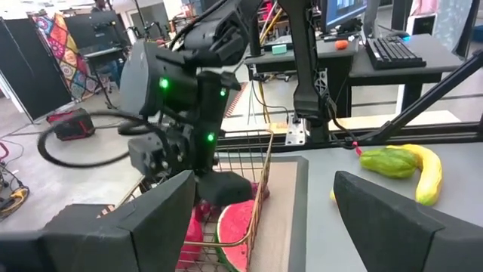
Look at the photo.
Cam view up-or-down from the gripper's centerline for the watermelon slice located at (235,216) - down
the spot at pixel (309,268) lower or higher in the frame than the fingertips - lower
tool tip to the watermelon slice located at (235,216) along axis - 27 centimetres
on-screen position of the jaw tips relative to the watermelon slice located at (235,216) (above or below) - above
